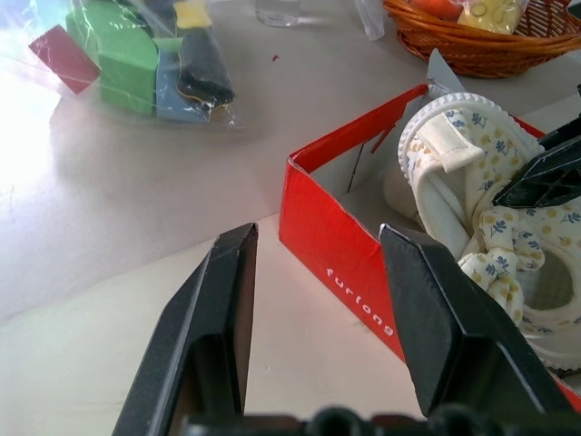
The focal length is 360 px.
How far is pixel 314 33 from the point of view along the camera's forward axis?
17.57 inches

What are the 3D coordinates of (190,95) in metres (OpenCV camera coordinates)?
(-0.086, -0.105, 0.301)

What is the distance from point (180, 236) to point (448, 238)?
17.0 cm

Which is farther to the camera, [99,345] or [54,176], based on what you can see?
[54,176]

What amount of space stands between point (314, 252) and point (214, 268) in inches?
5.95

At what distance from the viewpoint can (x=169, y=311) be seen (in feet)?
0.222

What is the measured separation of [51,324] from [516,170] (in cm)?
26.3

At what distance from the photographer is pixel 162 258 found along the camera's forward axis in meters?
0.233

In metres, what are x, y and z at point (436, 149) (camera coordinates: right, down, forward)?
(0.069, -0.034, 0.170)

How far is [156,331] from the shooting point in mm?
65

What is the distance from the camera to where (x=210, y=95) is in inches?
12.15

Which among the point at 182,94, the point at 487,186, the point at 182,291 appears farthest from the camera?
the point at 182,94

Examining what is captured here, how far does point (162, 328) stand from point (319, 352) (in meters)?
0.158

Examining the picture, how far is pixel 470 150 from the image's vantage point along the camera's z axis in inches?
6.29

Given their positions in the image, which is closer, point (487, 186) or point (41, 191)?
point (487, 186)

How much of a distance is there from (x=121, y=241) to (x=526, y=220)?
0.788ft

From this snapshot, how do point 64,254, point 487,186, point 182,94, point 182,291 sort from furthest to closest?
point 182,94
point 64,254
point 487,186
point 182,291

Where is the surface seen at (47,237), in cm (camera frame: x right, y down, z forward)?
(-16.0, 1.1, 23.2)

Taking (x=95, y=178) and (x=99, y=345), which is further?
(x=95, y=178)

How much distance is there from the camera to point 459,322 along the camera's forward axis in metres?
0.061

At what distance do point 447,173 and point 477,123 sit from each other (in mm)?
29

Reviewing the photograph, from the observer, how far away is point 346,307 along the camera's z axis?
0.741 feet

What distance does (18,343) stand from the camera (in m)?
0.190
